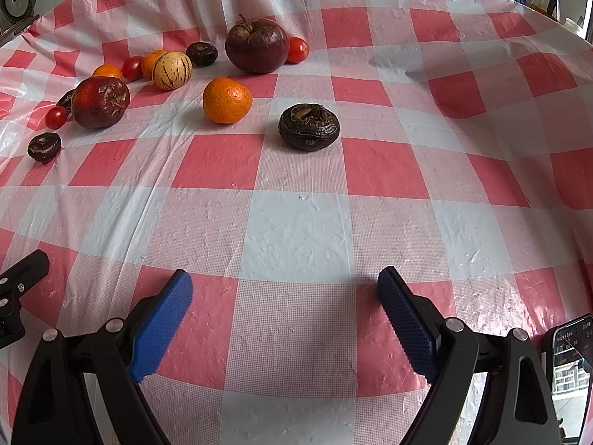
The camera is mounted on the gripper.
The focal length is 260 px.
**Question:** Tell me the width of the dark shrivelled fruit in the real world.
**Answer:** 1.7 in

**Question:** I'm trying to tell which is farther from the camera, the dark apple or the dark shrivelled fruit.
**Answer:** the dark apple

